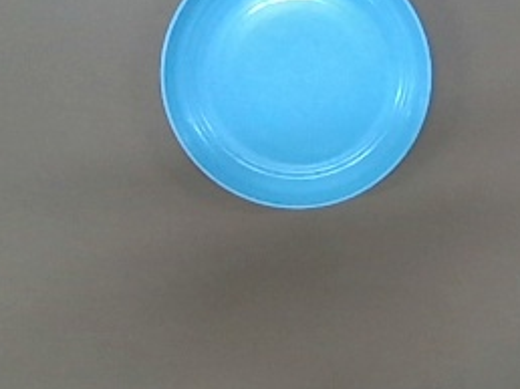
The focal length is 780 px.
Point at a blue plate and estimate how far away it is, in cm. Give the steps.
Location: (295, 73)
Opposite edges: (160, 75), (432, 75)
Span in the image = 432 - 160 = 272 px
True span ≈ 19.9 cm
Distance = focal length × true span / span in the image = 780 × 19.9 / 272 = 57.1 cm
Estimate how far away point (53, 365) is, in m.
0.64
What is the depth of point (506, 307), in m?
0.64
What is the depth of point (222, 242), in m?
0.62
